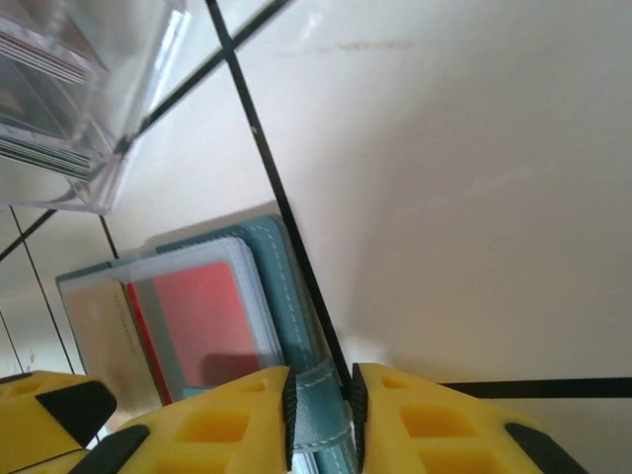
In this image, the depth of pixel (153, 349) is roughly 14 centimeters.
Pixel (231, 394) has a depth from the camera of 7 centimeters.
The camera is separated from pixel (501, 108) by 7 centimeters.
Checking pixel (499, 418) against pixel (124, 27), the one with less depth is pixel (499, 418).
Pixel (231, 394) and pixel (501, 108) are 7 centimeters apart.
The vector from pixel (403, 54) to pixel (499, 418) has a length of 7 centimeters.
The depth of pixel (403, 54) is 8 centimeters.
